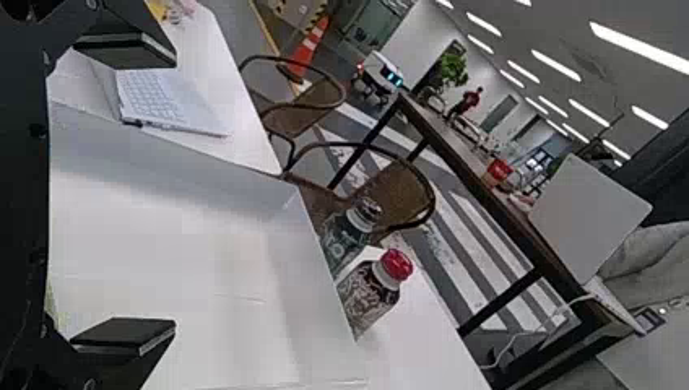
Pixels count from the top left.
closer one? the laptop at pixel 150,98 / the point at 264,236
the point at 264,236
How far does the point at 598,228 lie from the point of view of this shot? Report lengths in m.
0.870m
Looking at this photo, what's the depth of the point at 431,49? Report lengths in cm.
878.2cm
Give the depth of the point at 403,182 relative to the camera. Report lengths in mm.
1548mm
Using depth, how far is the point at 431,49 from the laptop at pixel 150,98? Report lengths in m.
9.096m
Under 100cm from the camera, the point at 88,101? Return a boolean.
true
